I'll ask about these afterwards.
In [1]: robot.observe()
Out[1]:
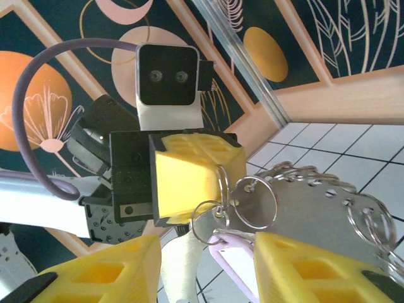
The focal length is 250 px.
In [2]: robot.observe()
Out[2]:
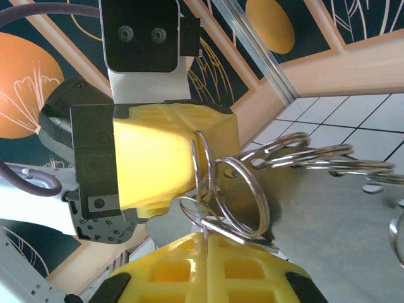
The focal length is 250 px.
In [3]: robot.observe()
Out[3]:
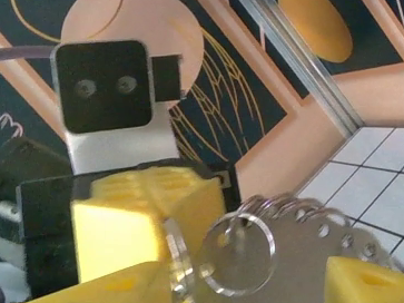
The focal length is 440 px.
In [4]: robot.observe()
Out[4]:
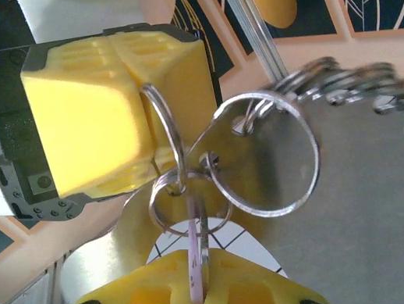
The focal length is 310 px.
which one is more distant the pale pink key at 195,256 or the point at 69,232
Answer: point at 69,232
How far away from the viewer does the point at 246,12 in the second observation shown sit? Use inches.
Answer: 28
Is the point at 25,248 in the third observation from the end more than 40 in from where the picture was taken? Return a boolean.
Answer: false
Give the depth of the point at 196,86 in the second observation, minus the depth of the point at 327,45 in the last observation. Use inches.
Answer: 4
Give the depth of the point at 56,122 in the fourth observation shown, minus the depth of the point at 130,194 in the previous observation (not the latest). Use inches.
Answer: -3
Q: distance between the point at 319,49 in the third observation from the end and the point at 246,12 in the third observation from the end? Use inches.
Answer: 10
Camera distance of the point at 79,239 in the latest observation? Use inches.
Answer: 31
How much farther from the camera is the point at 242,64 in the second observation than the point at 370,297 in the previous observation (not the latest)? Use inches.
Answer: 28
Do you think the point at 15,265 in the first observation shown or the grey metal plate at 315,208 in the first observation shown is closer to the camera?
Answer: grey metal plate at 315,208 in the first observation shown
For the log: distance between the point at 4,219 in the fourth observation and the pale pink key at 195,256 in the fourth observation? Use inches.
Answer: 31
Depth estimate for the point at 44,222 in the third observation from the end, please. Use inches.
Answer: 10
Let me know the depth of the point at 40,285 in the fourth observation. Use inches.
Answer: 29
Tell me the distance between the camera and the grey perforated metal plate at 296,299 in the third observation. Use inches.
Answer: 5
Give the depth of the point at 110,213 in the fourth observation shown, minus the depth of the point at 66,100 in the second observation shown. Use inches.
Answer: 23
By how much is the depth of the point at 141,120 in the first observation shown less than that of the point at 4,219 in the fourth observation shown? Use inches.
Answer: 20
